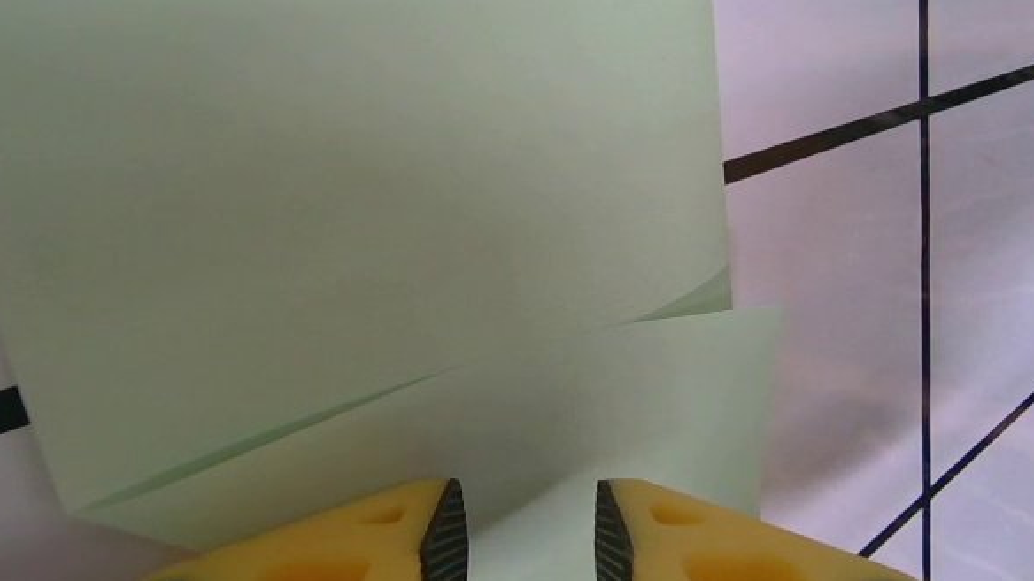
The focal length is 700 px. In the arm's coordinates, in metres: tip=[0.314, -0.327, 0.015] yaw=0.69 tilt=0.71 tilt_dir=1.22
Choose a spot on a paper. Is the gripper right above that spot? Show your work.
Paper: at (659, 401)
Going straight down, the gripper lands at: (499, 492)
Error right in the picture ≈ 0.033 m
Error up in the picture ≈ 0.007 m
Picture right, in the arm's axes = (cos(yaw), sin(yaw)) = (cos(0.69), sin(0.69)) = (0.771, 0.637)
Picture up, in the arm's axes = (-sin(yaw), cos(yaw)) = (-0.637, 0.771)
Move = error right × picture right + error up × picture up = 0.033 × (0.771, 0.637) + 0.007 × (-0.637, 0.771) = (0.021, 0.026) m
New position = tip + move = (0.314, -0.327) + (0.021, 0.026) = (0.335, -0.301) m
Length of the move = √(0.021² + 0.026²) = 0.033 m
Lined up (within 0.02 m)? 0.033 ≥ 0.02, so no
